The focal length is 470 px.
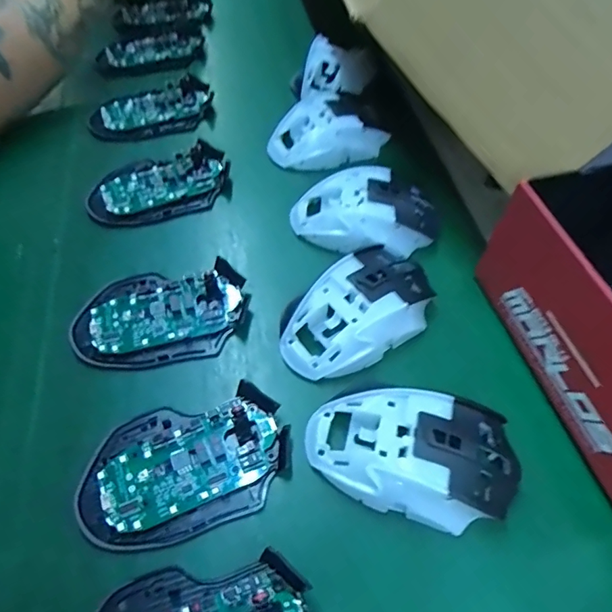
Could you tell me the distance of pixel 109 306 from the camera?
319mm

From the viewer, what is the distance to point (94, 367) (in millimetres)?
302

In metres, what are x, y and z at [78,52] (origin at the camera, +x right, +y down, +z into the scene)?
(-0.224, -0.250, 0.460)

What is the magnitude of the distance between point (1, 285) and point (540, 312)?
377mm

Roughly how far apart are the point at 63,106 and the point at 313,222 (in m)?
0.31

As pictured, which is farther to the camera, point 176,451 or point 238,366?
point 238,366

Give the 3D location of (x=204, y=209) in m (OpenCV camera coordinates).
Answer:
(-0.083, -0.078, 0.379)

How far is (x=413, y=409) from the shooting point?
0.25 m

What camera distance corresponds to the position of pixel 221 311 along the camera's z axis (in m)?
0.32

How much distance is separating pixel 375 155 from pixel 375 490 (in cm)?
29.4

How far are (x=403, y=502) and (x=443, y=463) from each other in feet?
0.10

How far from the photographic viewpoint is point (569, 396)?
0.893 feet

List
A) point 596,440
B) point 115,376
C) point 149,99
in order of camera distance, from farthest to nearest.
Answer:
1. point 149,99
2. point 115,376
3. point 596,440

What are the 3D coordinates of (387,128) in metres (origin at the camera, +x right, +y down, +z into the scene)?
(0.074, -0.162, 0.425)

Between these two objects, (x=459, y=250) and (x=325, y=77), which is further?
(x=325, y=77)

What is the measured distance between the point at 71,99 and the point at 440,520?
1.653ft

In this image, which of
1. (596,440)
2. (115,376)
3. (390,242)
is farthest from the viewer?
(390,242)

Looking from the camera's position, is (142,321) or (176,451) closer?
(176,451)

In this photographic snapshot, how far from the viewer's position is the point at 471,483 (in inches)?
9.61

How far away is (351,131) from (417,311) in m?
0.18

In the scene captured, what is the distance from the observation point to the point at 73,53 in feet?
1.48

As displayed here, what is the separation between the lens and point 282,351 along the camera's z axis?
0.30 m

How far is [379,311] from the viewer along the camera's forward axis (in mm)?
292
